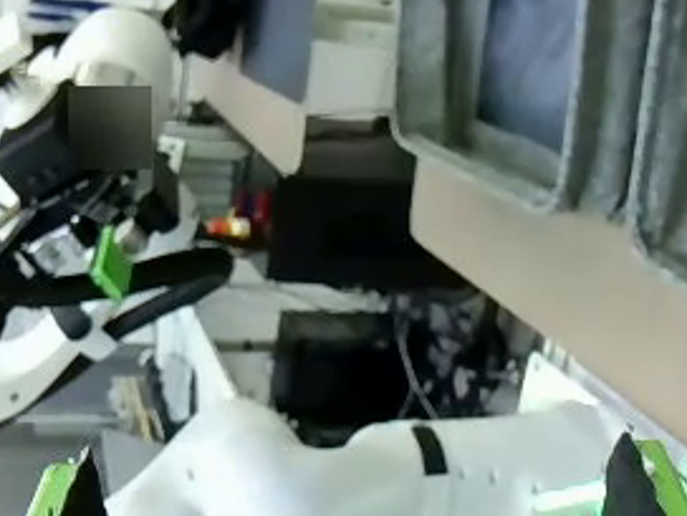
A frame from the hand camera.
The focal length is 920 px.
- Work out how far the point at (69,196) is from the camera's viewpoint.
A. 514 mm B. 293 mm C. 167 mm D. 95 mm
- A
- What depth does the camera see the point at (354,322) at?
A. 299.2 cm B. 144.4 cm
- A
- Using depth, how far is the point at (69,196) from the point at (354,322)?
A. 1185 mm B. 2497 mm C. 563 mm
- B
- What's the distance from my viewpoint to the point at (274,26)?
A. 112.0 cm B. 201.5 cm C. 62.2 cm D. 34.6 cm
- B
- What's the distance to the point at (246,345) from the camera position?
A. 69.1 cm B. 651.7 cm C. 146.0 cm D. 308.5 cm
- D
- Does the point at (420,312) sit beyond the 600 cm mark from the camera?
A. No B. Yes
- A
